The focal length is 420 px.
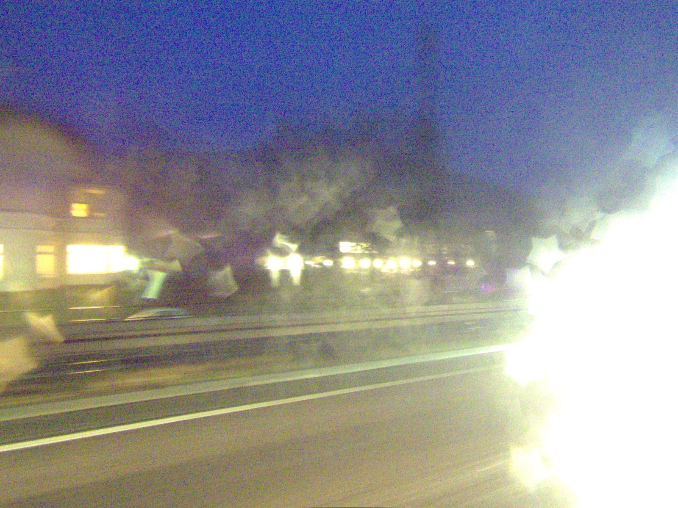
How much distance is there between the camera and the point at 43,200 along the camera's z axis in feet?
96.6

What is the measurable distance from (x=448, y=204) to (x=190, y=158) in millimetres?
22615

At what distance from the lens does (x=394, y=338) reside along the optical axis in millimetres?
7151

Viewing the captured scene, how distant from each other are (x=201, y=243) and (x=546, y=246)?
58.9m

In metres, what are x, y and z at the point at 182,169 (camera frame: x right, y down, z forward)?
(-10.98, -5.70, 29.73)

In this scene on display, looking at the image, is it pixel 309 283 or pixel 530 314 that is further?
pixel 309 283

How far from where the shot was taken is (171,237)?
103 ft

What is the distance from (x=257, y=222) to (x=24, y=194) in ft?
49.2

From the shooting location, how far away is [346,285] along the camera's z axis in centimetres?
3498

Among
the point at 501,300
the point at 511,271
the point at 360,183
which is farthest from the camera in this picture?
the point at 511,271

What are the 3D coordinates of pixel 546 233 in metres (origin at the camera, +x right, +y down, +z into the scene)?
(35.85, -3.39, 70.66)

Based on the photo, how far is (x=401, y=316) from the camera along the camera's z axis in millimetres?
6783

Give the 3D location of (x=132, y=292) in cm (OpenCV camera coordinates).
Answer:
(-1322, 239, 2730)

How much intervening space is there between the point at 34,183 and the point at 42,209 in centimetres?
203

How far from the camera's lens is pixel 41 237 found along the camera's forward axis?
28311 mm

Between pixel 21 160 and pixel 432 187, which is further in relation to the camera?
pixel 21 160

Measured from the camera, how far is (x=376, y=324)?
6.49 metres

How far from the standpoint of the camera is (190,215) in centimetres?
3290

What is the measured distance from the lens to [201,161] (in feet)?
109

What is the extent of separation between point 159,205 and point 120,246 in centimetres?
1140

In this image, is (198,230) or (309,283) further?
(309,283)

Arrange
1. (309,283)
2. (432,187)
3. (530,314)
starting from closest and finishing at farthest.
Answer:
(530,314) < (432,187) < (309,283)

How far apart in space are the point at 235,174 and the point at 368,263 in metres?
14.4
